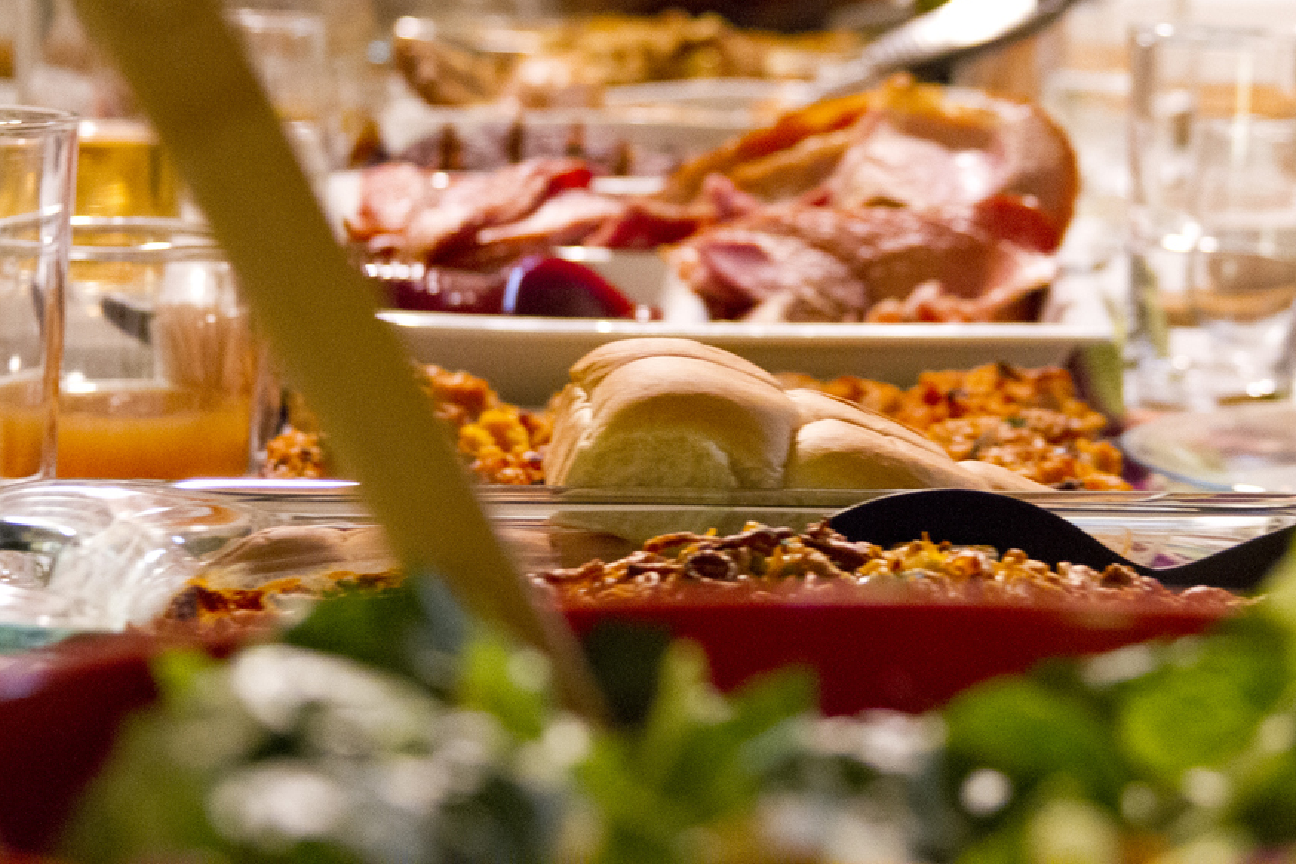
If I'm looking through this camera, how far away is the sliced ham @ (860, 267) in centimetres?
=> 115.6 cm
